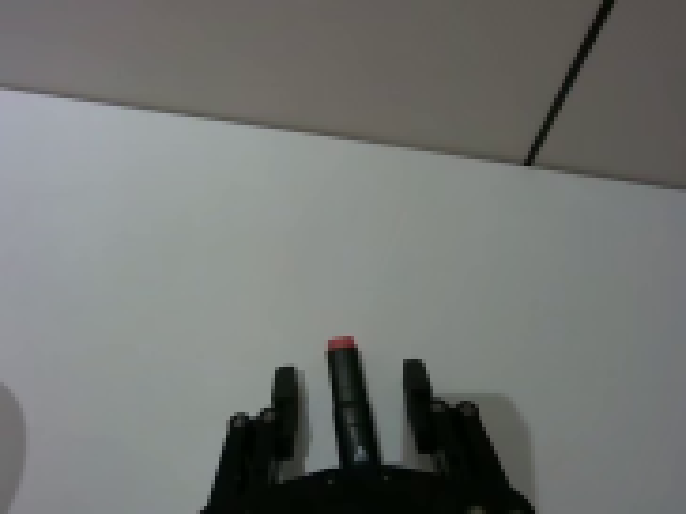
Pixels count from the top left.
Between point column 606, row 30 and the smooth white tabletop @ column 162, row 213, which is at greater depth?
the smooth white tabletop @ column 162, row 213
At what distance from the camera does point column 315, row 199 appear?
23.8 centimetres
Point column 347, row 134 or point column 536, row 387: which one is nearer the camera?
point column 536, row 387
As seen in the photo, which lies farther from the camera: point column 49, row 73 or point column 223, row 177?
point column 49, row 73
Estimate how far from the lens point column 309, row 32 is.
22.2 centimetres
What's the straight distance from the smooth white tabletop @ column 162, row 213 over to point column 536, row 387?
21.2 centimetres
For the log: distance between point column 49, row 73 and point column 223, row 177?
16.5 centimetres
